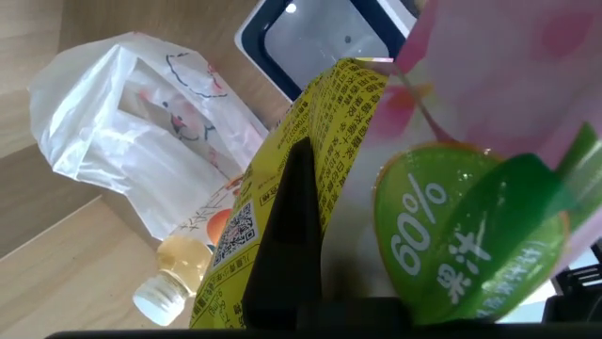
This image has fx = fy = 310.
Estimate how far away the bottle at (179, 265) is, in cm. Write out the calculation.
Actual size: about 13.2 cm
Opposite edges: (151, 319), (220, 189)
Size in the image = sqrt((220 - 151)^2 + (319 - 189)^2) = 147 px
Distance from the camera = focal length * actual size / size in the image = 310 * 13.2 / 147 = 27.8 cm
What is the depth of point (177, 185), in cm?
39.9
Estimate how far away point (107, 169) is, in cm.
38.2
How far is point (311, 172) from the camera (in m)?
0.09
